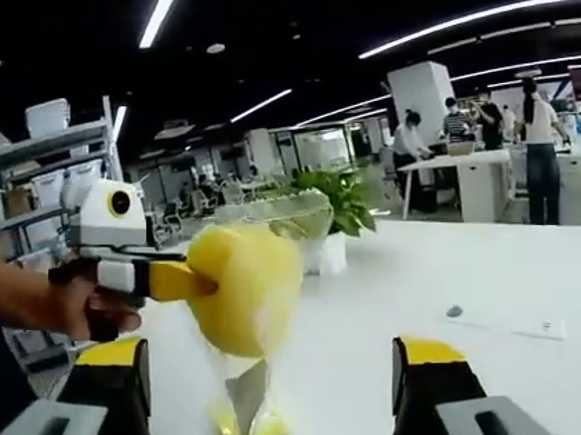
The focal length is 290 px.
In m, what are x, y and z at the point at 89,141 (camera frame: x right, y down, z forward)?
(-1.798, -0.687, 2.096)

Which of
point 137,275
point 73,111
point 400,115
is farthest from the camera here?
point 400,115

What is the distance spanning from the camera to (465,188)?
2793 millimetres

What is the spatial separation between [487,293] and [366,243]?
23.52 inches

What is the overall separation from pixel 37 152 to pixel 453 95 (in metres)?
6.374

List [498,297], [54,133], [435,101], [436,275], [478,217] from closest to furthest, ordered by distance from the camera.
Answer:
[498,297], [436,275], [54,133], [478,217], [435,101]

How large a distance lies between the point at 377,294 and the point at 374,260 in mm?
235

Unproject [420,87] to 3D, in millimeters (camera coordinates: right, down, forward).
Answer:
(2433, -2378, 4628)

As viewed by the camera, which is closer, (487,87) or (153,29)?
(153,29)

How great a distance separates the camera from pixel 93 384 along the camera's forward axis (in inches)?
2.45

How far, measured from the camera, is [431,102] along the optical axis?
4.566m

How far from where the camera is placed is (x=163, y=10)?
1818 millimetres

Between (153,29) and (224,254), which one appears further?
(153,29)

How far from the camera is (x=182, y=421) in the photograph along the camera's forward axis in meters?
0.371

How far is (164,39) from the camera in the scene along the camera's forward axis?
2.561m

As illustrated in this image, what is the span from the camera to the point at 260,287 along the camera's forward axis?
148 mm

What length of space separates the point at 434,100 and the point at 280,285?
18.129 feet

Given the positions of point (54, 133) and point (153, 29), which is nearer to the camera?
point (54, 133)

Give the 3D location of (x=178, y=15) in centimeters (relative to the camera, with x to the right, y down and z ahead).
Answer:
(-107.1, -200.4, 221.8)

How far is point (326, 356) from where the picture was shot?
505 mm

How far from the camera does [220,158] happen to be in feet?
19.324

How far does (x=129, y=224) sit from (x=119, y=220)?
1.1cm

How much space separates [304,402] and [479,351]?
31.3 centimetres
